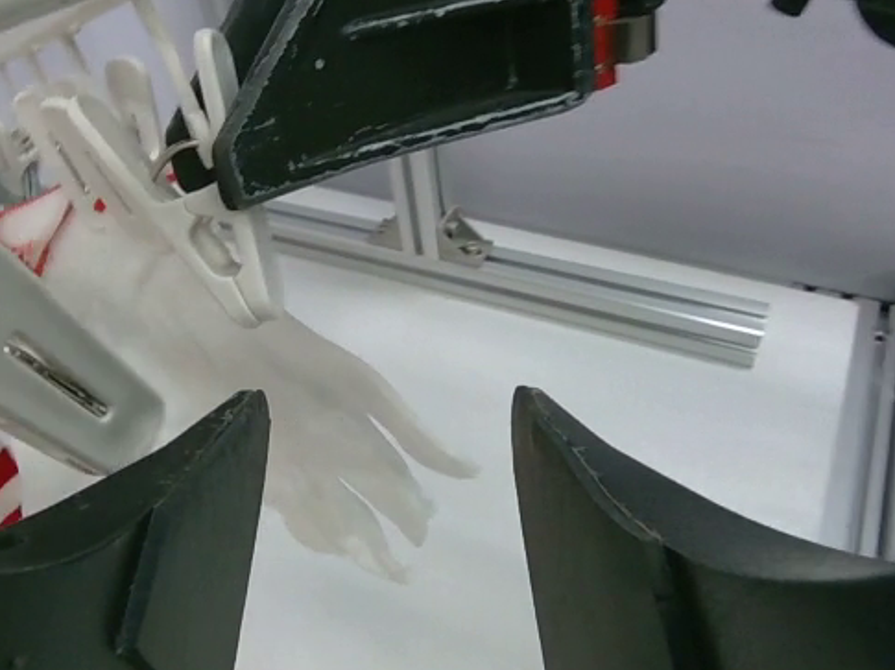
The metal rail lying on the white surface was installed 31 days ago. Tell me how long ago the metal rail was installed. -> The metal rail was installed 31 days ago.
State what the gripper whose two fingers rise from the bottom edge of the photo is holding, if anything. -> It isn't holding anything, as its fingers are open and apart.
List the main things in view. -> Dark gripper fingers, white clips, a pale hand-shaped item, metal rails, red and white fabric, another dark gripper part
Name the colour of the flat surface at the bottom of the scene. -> The flat surface is white.
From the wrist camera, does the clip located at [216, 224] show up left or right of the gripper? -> left
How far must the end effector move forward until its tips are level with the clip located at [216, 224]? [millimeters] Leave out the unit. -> 35
